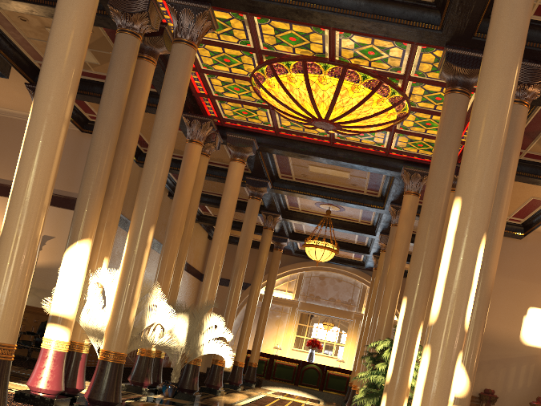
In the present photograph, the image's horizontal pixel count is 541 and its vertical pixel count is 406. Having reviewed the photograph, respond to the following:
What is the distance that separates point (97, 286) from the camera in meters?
10.2

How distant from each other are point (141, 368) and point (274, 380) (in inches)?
564

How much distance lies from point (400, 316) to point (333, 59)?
15.0 ft

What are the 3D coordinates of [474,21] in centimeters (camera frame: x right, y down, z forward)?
(255, -225, 915)

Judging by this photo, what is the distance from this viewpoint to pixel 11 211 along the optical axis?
6.42 meters

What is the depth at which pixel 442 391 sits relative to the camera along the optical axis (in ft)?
18.7

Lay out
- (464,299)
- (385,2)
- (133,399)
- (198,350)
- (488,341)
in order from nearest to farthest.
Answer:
(464,299), (385,2), (133,399), (198,350), (488,341)

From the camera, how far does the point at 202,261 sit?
103ft

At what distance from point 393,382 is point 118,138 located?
18.3 ft

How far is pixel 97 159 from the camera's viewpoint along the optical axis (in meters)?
10.1

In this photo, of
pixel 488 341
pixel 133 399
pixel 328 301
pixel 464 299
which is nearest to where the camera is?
pixel 464 299

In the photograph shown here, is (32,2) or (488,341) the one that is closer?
(32,2)

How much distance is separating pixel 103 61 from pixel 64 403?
23.6 feet

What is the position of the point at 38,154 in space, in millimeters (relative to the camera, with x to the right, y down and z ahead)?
(-2072, -412, 6518)

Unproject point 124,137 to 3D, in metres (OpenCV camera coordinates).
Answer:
(-2.22, -0.96, 11.05)

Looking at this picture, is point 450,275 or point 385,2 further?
point 385,2

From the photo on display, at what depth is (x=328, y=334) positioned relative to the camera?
1209 inches

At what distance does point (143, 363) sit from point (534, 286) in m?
11.6

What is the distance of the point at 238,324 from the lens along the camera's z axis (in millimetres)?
31152

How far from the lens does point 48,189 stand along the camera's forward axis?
656cm

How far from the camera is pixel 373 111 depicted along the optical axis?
12496 millimetres

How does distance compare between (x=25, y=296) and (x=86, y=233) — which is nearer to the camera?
(x=25, y=296)

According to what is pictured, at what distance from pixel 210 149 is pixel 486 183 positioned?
10.5m
